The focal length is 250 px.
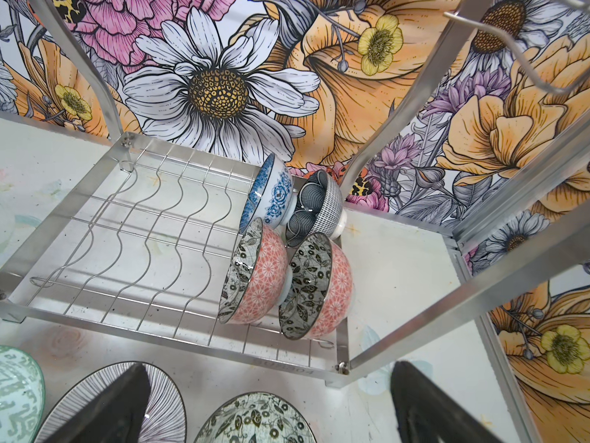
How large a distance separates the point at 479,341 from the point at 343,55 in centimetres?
45.9

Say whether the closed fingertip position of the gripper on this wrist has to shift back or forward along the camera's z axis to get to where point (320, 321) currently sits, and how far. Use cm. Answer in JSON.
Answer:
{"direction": "forward", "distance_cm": 14.2}

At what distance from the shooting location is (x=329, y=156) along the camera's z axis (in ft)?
1.631

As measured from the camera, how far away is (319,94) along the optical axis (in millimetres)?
418

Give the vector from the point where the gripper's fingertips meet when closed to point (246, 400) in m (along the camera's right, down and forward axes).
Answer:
(-0.035, 0.102, 0.130)

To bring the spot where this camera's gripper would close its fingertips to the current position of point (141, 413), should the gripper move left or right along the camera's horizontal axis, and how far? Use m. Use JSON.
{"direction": "left", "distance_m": 0.043}

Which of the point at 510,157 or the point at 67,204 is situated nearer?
the point at 67,204

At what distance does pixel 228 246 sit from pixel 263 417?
221mm

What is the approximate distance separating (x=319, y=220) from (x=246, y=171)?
175 mm

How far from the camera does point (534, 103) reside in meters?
0.420

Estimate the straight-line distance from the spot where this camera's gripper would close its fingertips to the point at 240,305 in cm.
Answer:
13.9

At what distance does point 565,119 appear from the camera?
435 millimetres

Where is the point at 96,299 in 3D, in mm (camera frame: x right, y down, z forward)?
(-252, 91, 283)

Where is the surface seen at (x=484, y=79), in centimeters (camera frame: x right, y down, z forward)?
(27.1, -19.1, 40.1)

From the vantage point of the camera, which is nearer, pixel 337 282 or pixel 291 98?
pixel 337 282

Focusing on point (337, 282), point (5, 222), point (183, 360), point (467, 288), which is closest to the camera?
point (467, 288)

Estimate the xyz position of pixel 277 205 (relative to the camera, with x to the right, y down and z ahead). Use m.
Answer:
(-0.025, -0.018, 0.317)

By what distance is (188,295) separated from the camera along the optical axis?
319mm

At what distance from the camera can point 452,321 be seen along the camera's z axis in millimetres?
169

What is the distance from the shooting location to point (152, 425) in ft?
0.691

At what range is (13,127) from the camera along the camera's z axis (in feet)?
1.359

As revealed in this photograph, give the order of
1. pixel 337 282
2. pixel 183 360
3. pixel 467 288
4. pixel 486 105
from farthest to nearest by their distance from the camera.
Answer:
pixel 486 105
pixel 183 360
pixel 337 282
pixel 467 288

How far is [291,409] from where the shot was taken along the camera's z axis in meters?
0.226

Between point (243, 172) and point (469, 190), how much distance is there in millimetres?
450

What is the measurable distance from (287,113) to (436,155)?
0.281 meters

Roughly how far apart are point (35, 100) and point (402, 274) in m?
0.754

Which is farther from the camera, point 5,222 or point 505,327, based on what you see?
point 505,327
